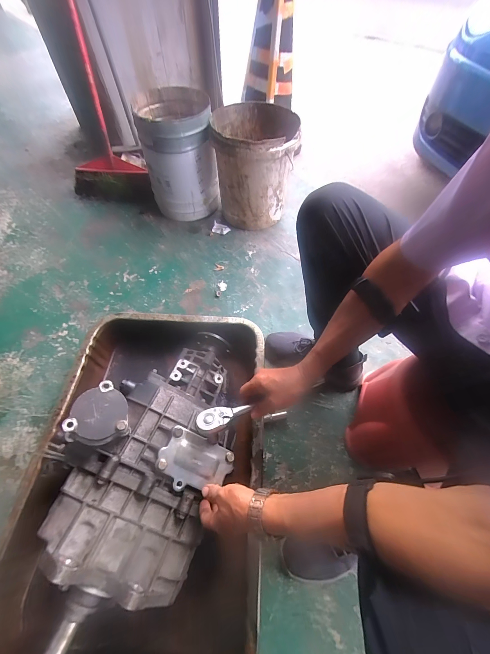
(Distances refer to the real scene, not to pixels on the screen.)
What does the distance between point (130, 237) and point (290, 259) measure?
596 millimetres

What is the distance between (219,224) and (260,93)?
2.705ft

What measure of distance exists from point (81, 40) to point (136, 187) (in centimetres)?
41.0

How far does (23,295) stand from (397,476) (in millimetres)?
1065

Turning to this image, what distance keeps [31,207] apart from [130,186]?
1.307 ft

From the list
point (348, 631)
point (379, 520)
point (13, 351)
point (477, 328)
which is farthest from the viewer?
point (13, 351)

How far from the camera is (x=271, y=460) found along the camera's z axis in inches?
23.68

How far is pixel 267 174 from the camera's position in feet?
2.813

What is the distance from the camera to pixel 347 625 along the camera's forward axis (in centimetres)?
46.2

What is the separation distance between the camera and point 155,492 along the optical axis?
42.0 centimetres

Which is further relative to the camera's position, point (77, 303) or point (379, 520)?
point (77, 303)

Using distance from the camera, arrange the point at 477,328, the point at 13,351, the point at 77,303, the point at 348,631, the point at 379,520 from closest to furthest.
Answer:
the point at 379,520
the point at 477,328
the point at 348,631
the point at 13,351
the point at 77,303

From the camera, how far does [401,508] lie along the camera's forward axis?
0.793 feet

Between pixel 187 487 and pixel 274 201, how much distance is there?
90.3cm

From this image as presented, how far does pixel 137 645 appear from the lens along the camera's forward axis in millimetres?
441

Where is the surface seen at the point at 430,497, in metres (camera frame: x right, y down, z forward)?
(0.167, 0.154, 0.239)

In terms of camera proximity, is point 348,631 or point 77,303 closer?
point 348,631

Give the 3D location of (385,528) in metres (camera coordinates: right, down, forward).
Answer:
(0.126, 0.181, 0.238)

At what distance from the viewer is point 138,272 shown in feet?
2.965

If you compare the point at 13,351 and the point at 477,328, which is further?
the point at 13,351

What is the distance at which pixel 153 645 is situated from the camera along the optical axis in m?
0.444

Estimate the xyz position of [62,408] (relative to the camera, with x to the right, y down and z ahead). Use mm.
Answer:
(-385, 171, 559)

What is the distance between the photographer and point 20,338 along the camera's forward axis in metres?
0.753
